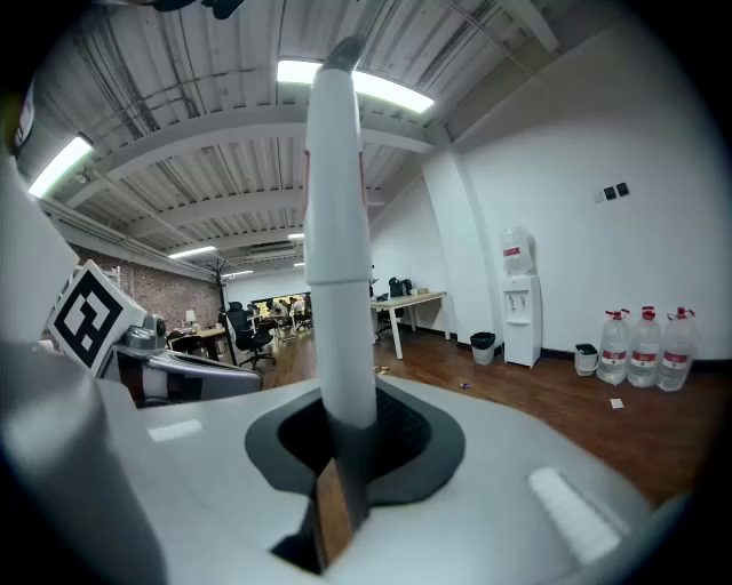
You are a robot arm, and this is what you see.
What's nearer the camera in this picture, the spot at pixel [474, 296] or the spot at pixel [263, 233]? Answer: The spot at pixel [474, 296] is nearer the lens.
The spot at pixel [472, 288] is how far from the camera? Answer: Approximately 1.76 m.
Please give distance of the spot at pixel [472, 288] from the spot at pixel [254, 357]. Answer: Around 3.46 m.
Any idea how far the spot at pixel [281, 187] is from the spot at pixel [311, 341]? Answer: Estimated: 3.32 m.
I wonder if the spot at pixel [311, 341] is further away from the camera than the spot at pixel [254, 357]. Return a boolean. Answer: True
